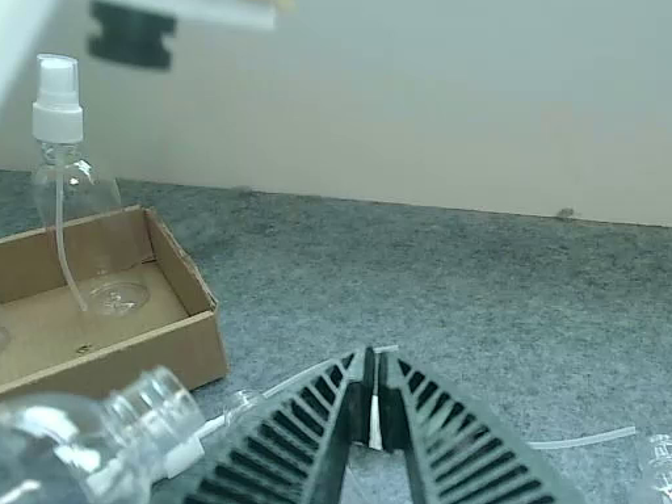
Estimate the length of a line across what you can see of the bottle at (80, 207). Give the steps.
Actual span: about 13.9 cm
Edges: (39, 81), (116, 315)
Span in the image = sqrt((116 - 39)^2 + (315 - 81)^2) = 246 px
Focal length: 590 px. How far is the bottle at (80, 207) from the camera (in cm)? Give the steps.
Distance from the camera = focal length * actual span / span in the image = 590 * 13.9 / 246 = 33.3 cm
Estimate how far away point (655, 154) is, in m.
0.423
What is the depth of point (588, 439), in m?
0.270
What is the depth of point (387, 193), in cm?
48.5
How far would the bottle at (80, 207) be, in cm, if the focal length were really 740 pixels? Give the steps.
Distance from the camera = focal length * actual span / span in the image = 740 * 13.9 / 246 = 41.8 cm
